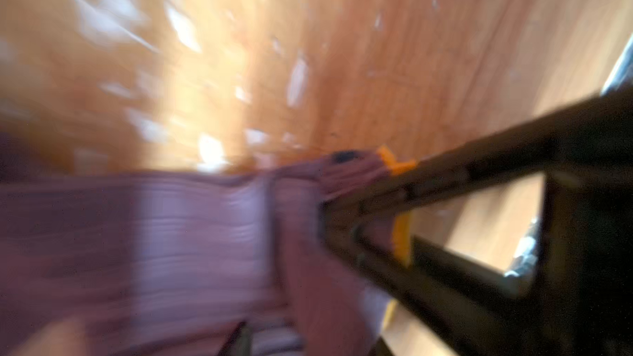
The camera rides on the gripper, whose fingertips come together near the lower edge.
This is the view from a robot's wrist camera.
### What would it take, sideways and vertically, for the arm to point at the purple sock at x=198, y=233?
Left 39 millimeters, up 37 millimeters.

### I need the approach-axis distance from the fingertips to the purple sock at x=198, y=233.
About 14 millimeters.

